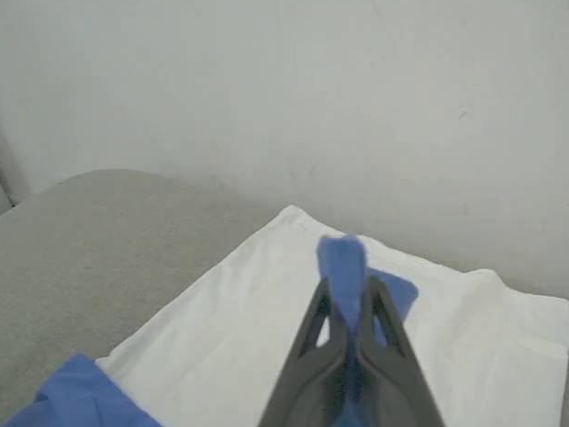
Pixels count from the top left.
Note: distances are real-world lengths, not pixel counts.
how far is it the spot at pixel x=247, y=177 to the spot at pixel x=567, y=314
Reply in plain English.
It comes to 52.0 cm.
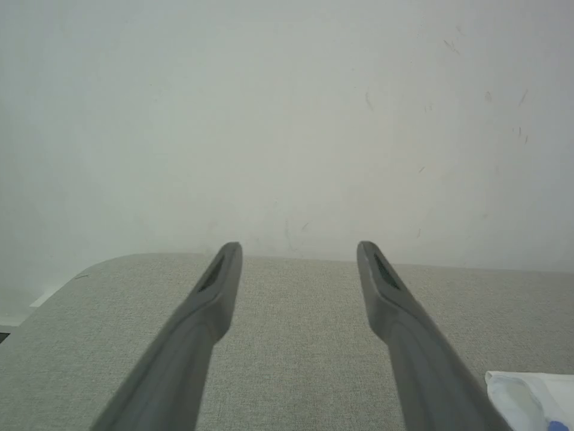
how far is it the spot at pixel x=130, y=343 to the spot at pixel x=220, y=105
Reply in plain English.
It comes to 38.9 cm.
